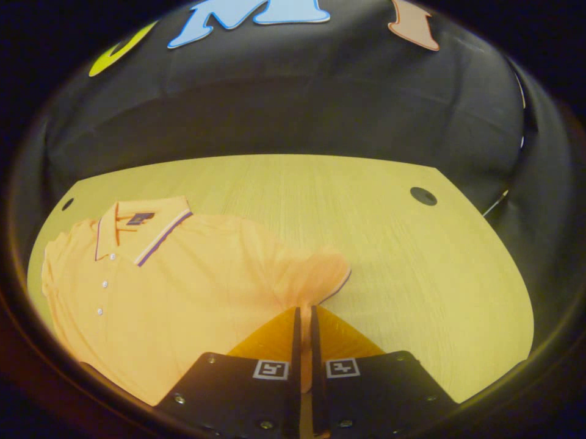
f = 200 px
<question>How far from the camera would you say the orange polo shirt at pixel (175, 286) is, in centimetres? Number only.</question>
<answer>15.8</answer>
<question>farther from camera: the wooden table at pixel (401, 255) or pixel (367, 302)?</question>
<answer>wooden table at pixel (401, 255)</answer>
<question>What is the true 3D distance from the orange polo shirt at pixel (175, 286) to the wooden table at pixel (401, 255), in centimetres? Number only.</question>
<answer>23.6</answer>
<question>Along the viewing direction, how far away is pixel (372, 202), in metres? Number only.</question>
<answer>0.253</answer>
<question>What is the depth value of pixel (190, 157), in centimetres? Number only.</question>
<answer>36.6</answer>
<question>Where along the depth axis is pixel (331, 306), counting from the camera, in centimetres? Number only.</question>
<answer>14.5</answer>
